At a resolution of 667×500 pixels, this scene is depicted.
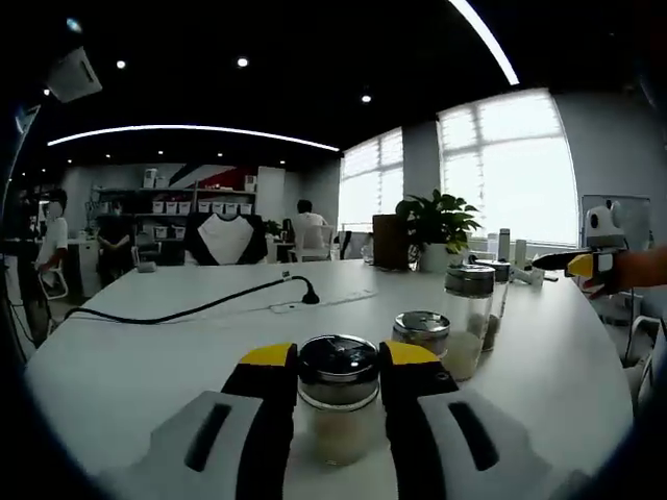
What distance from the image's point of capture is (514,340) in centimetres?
23.6

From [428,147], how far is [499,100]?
1.261 metres

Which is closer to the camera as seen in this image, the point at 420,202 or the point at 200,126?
the point at 420,202

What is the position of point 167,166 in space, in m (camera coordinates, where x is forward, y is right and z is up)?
(3.632, -4.005, 1.883)

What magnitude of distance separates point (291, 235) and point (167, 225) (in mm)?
3104

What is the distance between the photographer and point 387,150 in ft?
11.060

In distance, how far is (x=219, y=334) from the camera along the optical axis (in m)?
0.266

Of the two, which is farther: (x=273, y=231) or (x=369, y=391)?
(x=273, y=231)

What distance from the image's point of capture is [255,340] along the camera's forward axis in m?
0.271

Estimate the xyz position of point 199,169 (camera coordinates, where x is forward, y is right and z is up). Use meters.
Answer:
(4.133, -3.298, 1.834)

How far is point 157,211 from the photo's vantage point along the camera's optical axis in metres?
3.456

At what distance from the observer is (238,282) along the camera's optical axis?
588 millimetres

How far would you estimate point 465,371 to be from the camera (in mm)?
173

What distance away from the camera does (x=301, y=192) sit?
5626 millimetres

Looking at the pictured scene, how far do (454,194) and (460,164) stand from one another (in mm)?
398

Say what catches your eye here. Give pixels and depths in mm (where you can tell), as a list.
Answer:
- potted plant (431, 225): 872 mm
- black cable (187, 310)
- taller bottle (466, 318): 174 mm
- white table (136, 366)
- short jar (422, 332): 130 mm
- small glass seasoning bottle (337, 417)

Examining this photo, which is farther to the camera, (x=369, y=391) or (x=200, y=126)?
(x=200, y=126)

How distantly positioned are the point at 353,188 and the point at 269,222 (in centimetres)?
180.8
